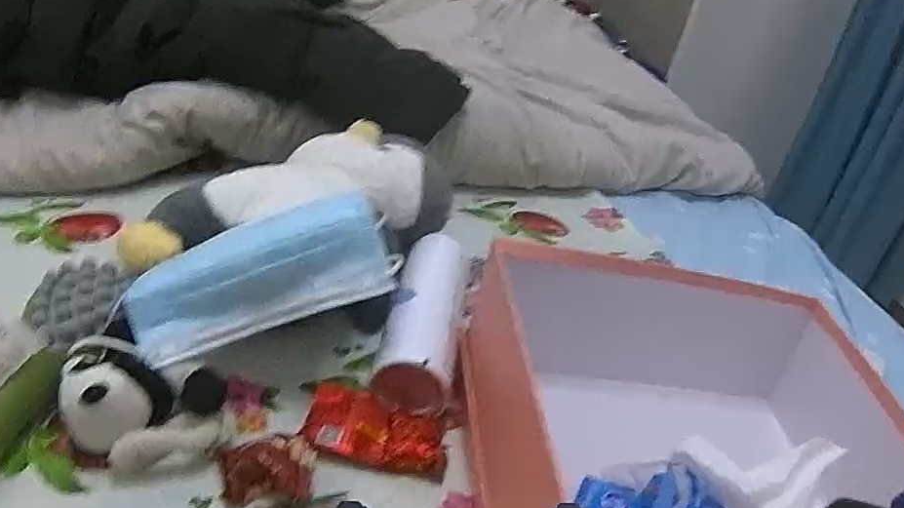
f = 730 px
the blue face mask at (307, 259) width: 72 mm.
the blue face mask at (307, 259) / the small panda plush at (123, 410) distance: 155 mm.
the blue face mask at (307, 259) depth from viewpoint: 473 mm.
